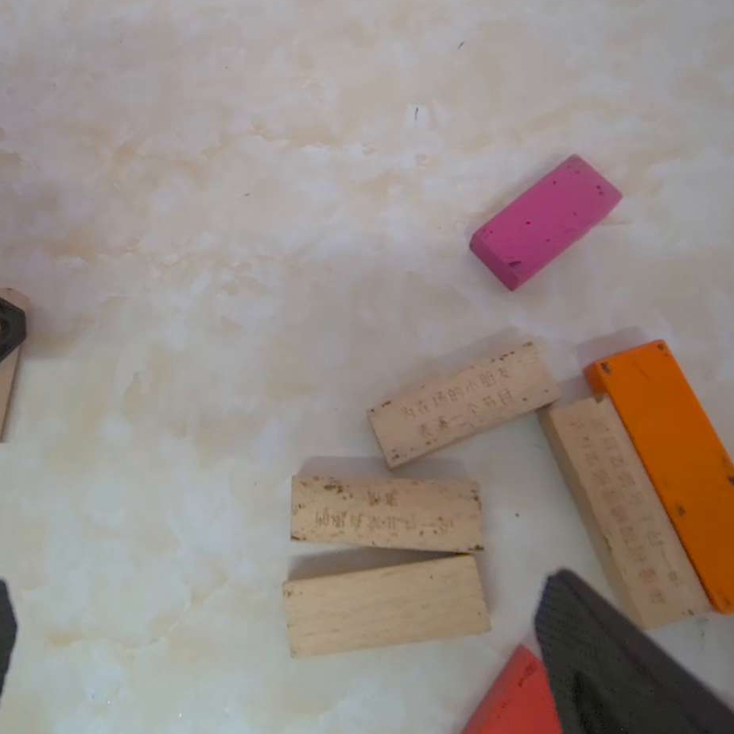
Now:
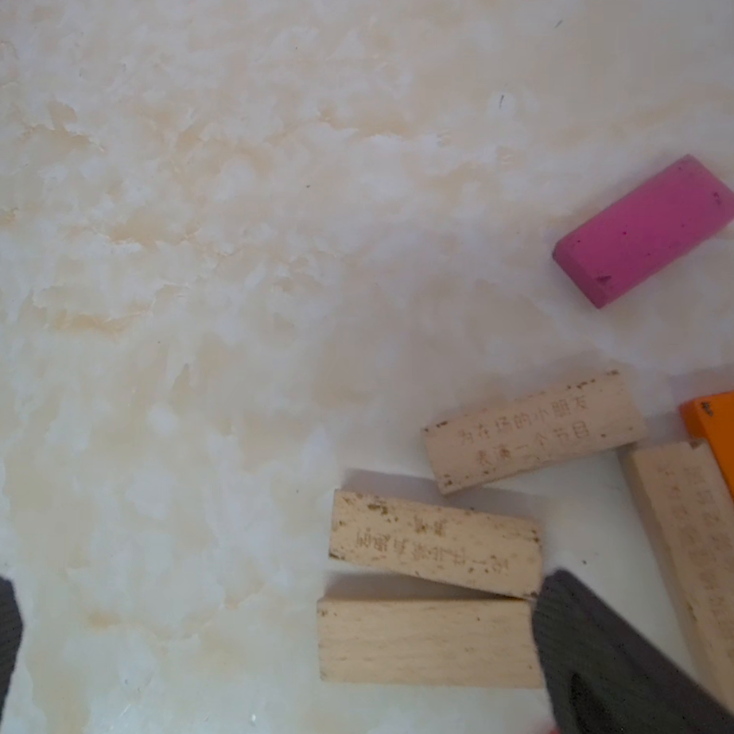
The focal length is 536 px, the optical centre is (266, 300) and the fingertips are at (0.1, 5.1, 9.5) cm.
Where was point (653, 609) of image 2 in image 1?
[576, 546]
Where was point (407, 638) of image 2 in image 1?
[368, 605]
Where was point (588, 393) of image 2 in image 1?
[509, 363]
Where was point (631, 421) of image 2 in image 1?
[546, 385]
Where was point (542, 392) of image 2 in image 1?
[471, 366]
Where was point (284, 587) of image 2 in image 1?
[248, 577]
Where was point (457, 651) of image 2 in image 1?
[415, 609]
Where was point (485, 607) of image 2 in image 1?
[436, 566]
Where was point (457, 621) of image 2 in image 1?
[412, 581]
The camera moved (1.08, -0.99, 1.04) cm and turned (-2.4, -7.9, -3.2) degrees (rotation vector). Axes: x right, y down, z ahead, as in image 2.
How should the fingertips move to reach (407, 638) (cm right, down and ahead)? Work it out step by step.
Match in image 1: (368, 605)
Lens distortion: small
Without the rotation = (368, 605) rotated by (2.4, 7.9, 3.2) degrees = (427, 593)
Disparity in y = 593 − 638 = -45 px
Pixels from centre = 593 − 300 = 293 px
Depth = (focal length × move down − pixels from centre × move ahead) ÷ disparity = (536 × (-0.99) − 293 × 1.04) ÷ (-45) = (-530.64 − 304.72) ÷ (-45) = -835.36 ÷ (-45) = 18.6 cm
Right of the camera ≈ 4.9 cm
Down from the camera ≈ 11.0 cm
Offset = (right, down, depth) − fingertips = (4.9, 11.0, 18.6) − (0.1, 5.1, 9.5) = (4.8, 5.9, 9.1) cm
Would closing now pinch that exact spot? no
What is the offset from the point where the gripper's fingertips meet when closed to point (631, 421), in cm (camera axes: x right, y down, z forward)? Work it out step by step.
Match in image 1: (546, 385)
Lens distortion: small
Without the rotation = (546, 385) rotated by (2.4, 7.9, 3.2) degrees = (640, 387)
Disparity in y = 387 − 421 = -34 px
Pixels from centre = 387 − 300 = 87 px
Depth = (focal length × move down − pixels from centre × move ahead) ÷ disparity = (536 × (-0.99) − 87 × 1.04) ÷ (-34) = (-530.64 − 90.48) ÷ (-34) = -621.12 ÷ (-34) = 18.3 cm
Right of the camera ≈ 12.5 cm
Down from the camera ≈ 3.9 cm
Offset = (right, down, depth) − fingertips = (12.5, 3.9, 18.3) − (0.1, 5.1, 9.5) = (12.4, -1.2, 8.8) cm
Would closing now pinch that exact spot? no
